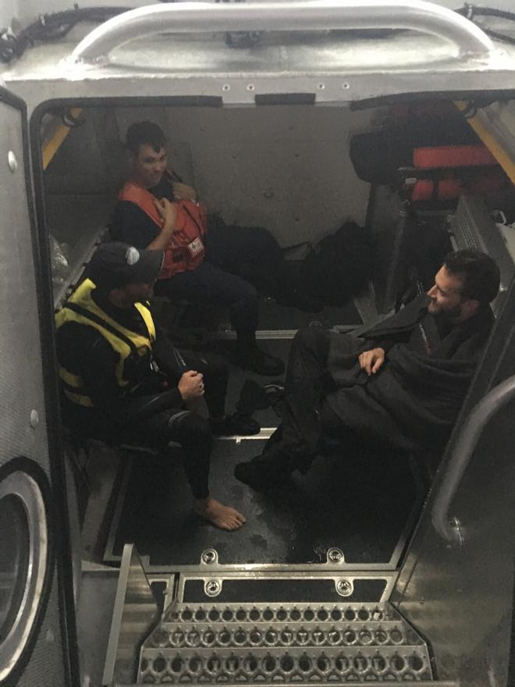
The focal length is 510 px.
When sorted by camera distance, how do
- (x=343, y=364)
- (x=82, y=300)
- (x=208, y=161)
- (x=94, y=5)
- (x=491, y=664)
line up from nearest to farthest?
(x=491, y=664), (x=94, y=5), (x=82, y=300), (x=343, y=364), (x=208, y=161)

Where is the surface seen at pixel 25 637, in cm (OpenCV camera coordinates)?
(-47, 59, 103)

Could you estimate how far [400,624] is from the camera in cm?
169

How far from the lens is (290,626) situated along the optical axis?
1.67 metres

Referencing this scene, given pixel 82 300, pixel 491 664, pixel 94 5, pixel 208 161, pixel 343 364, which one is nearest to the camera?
pixel 491 664

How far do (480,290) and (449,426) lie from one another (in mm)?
483

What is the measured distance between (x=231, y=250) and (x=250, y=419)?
1035mm

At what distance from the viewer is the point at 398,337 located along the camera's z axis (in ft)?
6.97

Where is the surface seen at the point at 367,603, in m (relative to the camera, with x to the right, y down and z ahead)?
(0.39, 0.92, 1.83)

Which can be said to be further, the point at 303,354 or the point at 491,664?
the point at 303,354

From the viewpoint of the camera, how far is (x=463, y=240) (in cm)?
215

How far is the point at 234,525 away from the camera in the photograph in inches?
81.9

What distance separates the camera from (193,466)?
1.95 m

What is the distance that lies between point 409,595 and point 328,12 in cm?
167

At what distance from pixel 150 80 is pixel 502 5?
1039 mm

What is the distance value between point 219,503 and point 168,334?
1007mm

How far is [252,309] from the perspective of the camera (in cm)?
266

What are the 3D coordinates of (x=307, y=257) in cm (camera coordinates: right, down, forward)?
(31, -53, 314)

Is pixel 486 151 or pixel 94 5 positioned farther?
pixel 486 151

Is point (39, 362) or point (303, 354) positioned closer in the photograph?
point (39, 362)

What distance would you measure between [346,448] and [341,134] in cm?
179

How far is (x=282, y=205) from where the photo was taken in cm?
318

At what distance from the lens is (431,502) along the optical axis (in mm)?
1450
